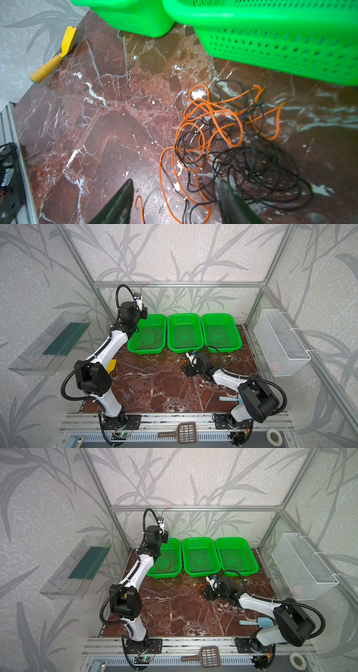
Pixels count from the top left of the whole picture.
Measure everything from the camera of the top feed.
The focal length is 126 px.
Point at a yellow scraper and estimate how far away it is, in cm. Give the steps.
Position in the image: (56, 57)
Edge pixels: (36, 82), (76, 29)
Apparent size = √((76 − 36)² + (82 − 29)²) = 66 px
Physical size ≈ 19.5 cm
Depth = focal length × physical size ÷ apparent size = 126 × 19.5 ÷ 66 = 37.2 cm
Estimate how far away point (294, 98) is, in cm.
14.8
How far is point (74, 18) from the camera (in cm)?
49.4
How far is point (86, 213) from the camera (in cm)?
20.0
